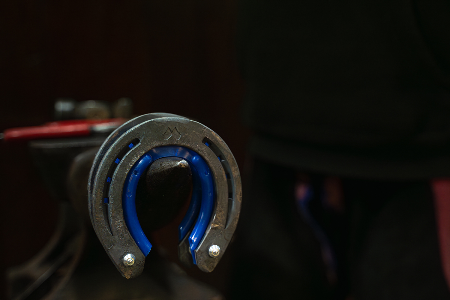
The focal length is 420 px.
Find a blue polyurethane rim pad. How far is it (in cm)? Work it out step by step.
Location: (197, 173)
Opposite edges: (133, 238), (201, 156)
Span in pixels = sqrt((201 - 133)^2 + (238 - 156)^2) = 107 px
True span: about 8.5 cm
Depth = focal length * true span / span in pixels = 420 * 8.5 / 107 = 33.4 cm
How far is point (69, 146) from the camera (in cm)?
48.0
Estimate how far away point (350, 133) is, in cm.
62.6
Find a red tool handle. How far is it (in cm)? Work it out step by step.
Location: (62, 129)
Opposite edges: (3, 135), (124, 121)
Span in pixels = sqrt((124 - 3)^2 + (135 - 121)^2) = 122 px
True span: about 14.1 cm
Depth = focal length * true span / span in pixels = 420 * 14.1 / 122 = 48.5 cm
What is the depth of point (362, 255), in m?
0.66
